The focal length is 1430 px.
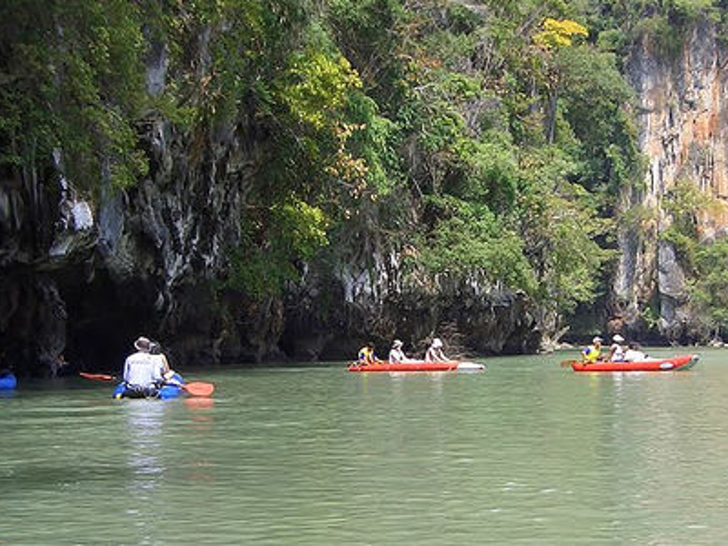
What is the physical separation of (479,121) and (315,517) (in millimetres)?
33022

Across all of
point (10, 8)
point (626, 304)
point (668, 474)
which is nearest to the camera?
point (668, 474)

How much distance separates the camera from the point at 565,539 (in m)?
8.54

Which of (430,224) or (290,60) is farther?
(430,224)

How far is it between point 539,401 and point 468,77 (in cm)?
2236

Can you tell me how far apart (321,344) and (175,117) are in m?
16.9

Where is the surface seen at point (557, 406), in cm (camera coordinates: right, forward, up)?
(260, 1904, -180)

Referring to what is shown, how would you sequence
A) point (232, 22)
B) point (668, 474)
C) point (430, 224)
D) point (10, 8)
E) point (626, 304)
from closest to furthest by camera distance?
point (668, 474)
point (10, 8)
point (232, 22)
point (430, 224)
point (626, 304)

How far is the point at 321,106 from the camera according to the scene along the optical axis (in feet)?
98.6

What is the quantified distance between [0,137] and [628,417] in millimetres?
10309

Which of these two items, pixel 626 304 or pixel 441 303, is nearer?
pixel 441 303

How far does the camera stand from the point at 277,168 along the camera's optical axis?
31580 mm

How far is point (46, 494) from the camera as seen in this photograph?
10.6 metres

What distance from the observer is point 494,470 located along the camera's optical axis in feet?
38.5

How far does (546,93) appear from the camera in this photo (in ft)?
160

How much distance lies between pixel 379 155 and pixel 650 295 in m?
32.4

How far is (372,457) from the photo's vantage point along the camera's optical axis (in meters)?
12.8

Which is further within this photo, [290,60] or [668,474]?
[290,60]

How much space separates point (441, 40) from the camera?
4035 cm

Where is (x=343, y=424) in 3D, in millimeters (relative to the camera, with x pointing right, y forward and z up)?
(-238, 16425, -1743)

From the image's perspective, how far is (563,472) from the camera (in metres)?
11.5

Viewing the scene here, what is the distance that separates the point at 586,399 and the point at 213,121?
10.1 metres

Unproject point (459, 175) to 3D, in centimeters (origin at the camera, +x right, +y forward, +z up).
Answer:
(267, 3988, 273)
